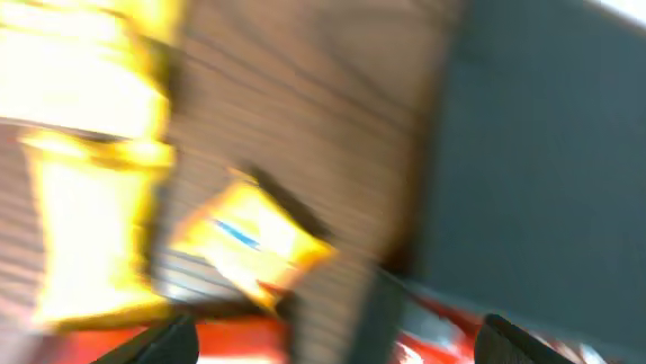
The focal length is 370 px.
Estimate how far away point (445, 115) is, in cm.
23.6
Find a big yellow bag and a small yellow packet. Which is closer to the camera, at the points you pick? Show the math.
Big yellow bag: at (97, 178), depth ≈ 20.3 cm
Small yellow packet: at (239, 231), depth ≈ 22.3 cm
Comparison: 20.3 < 22.3
Answer: big yellow bag
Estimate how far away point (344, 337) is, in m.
0.26
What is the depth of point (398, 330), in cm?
23.2
